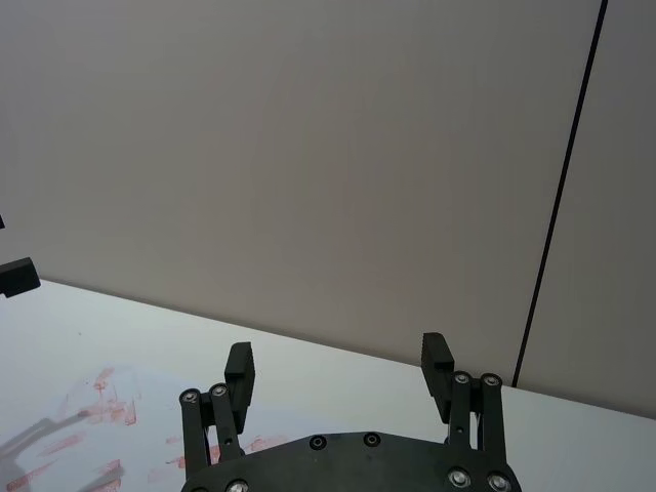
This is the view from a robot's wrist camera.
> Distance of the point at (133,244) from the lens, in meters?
0.565 m
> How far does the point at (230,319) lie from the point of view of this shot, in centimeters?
53.5 cm
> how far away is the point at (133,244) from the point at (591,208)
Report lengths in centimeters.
54.5 cm
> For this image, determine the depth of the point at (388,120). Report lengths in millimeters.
372 mm
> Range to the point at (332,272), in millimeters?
450 mm
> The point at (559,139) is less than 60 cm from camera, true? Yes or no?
yes
